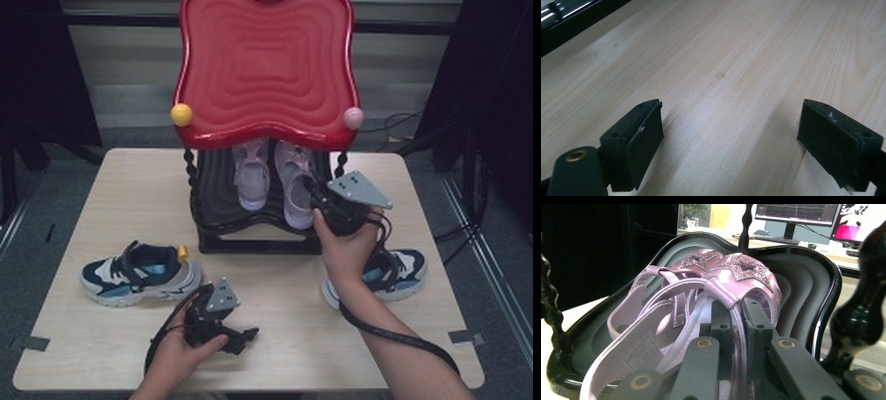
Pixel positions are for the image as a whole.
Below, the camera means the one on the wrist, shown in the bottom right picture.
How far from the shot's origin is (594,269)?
52.11 inches

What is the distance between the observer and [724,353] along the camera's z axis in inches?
3.22

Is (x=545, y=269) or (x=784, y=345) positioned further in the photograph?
(x=545, y=269)

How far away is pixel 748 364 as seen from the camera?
84mm

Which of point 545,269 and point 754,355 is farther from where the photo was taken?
point 545,269

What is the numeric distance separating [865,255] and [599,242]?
1.549 meters

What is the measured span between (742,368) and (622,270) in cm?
164.1

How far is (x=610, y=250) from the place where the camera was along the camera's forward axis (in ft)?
4.591

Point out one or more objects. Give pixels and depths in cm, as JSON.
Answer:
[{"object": "monitor", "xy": [795, 207], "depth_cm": 141.4}]

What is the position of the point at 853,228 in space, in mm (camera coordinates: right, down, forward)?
(966, -504, 1277)

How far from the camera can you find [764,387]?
79 mm

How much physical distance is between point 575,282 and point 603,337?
1268 millimetres

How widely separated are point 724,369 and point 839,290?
0.206m

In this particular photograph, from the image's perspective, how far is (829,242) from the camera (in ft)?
4.742

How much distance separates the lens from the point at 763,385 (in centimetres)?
8.0

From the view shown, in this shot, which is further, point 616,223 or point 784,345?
point 616,223

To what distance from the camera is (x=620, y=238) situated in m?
1.442

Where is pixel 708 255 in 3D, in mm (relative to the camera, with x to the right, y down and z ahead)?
(-6, -59, 238)
